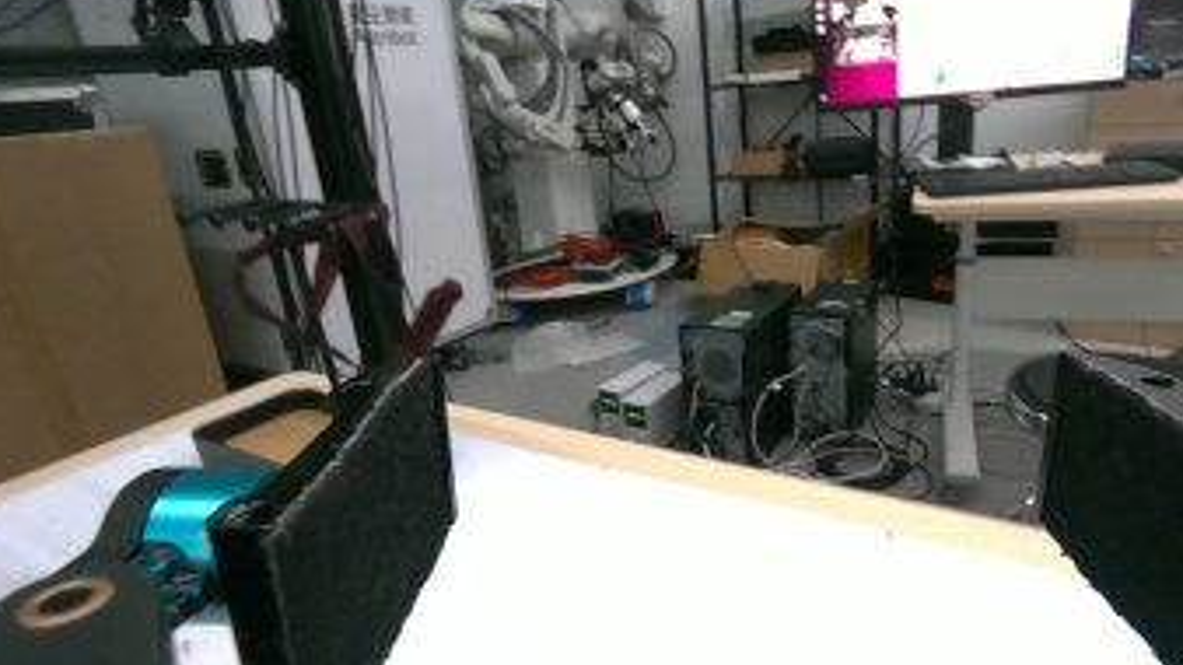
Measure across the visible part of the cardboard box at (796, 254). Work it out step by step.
Real size ≈ 63.4 cm
Edge pixels: (698, 266), (869, 246)
Apparent size = sqrt((869 - 698)^2 + (266 - 246)^2) = 172 px
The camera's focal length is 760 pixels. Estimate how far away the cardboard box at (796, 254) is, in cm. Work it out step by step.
Depth = focal length * real size / apparent size = 760 * 63.4 / 172 = 280.1 cm
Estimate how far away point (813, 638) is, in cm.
35.9
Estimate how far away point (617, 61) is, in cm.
349.3
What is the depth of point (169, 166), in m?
2.26
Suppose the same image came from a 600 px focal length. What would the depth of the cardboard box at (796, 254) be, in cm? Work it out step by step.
Depth = focal length * real size / apparent size = 600 * 63.4 / 172 = 221.2 cm
